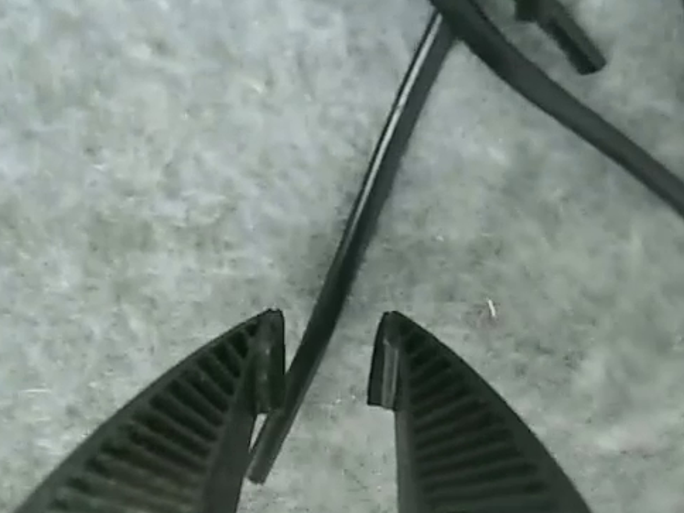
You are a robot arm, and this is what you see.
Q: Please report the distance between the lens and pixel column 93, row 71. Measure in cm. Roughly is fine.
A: ~11 cm
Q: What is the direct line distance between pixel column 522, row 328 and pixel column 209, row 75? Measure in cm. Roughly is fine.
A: ~8 cm
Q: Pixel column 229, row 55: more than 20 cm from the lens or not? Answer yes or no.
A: No
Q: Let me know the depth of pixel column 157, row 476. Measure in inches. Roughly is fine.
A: ~3 in
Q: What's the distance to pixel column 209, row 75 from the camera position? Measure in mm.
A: ~114 mm
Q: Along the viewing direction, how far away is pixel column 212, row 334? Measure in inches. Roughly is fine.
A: ~5 in
